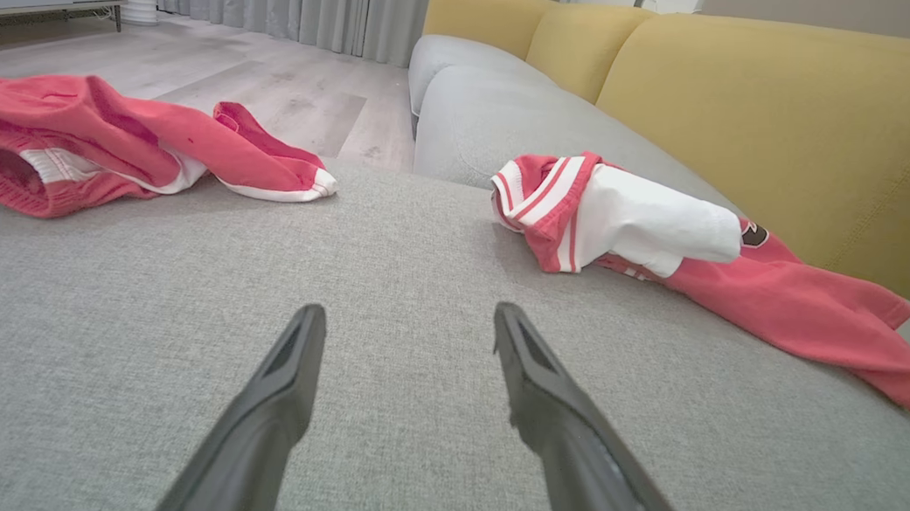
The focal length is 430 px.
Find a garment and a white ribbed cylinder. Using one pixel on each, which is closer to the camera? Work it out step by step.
Garment: pixel (59, 147), depth ≈ 24.6 cm
White ribbed cylinder: pixel (137, 11), depth ≈ 258.7 cm
Depths: 24.6 < 258.7
Closer to the camera: garment
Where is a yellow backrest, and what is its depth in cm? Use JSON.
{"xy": [809, 113], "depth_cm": 71.0}
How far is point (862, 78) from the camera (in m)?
0.638
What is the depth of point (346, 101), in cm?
211.5
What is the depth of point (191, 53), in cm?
228.3
